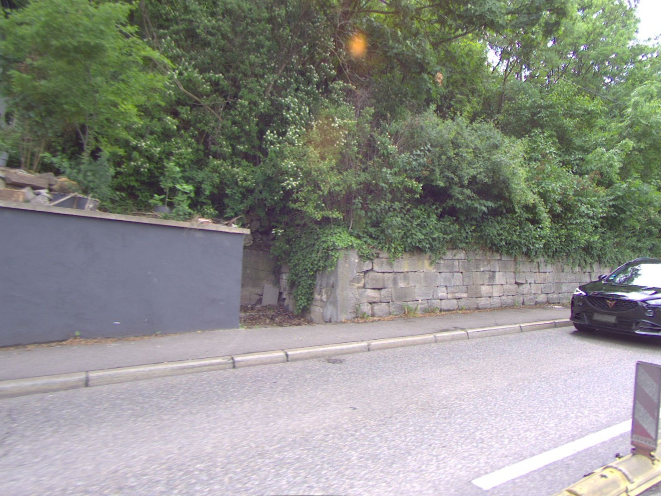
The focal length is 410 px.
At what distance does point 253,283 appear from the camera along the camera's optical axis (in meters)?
10.0

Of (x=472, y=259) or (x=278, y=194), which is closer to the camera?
(x=278, y=194)

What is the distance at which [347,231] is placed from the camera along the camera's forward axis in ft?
27.5

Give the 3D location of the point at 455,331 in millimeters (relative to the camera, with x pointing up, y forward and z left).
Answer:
(-1414, 7308, -2199)

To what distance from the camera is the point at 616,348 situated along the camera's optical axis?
6.86 m

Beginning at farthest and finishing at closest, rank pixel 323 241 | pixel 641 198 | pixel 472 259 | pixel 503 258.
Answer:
pixel 641 198 > pixel 503 258 > pixel 472 259 > pixel 323 241

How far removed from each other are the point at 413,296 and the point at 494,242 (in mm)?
3122

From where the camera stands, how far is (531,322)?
28.1 ft

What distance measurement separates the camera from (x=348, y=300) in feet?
26.2

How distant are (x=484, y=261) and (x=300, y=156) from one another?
5.46 metres

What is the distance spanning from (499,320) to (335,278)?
3450 millimetres

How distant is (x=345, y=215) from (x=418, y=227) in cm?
163

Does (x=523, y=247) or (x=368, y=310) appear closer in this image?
(x=368, y=310)

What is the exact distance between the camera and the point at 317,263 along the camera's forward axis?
824 cm

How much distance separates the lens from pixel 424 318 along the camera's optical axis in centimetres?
817

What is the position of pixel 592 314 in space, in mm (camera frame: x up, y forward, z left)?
(-1221, 8089, -5012)

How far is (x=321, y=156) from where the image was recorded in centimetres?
944

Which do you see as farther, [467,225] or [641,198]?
[641,198]

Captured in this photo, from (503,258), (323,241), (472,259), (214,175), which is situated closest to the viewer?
(323,241)

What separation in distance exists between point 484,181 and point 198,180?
6.59 m

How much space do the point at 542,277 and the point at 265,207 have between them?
811cm

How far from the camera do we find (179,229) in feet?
20.1

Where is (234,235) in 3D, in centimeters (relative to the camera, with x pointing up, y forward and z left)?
(20, 665, 160)
